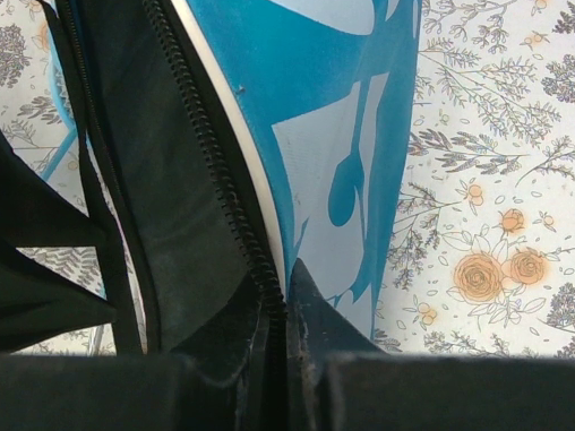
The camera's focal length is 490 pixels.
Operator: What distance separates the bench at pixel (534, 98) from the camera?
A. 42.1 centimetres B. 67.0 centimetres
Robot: A
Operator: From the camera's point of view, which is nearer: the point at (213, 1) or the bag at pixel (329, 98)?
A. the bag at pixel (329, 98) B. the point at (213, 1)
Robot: B
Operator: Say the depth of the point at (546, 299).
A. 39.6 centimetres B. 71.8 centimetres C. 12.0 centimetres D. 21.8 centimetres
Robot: A
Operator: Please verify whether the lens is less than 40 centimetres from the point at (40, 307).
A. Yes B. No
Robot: A
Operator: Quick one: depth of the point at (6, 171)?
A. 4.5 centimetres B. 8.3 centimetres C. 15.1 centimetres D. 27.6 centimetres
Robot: D
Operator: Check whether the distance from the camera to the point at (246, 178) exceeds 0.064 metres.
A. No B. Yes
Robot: B
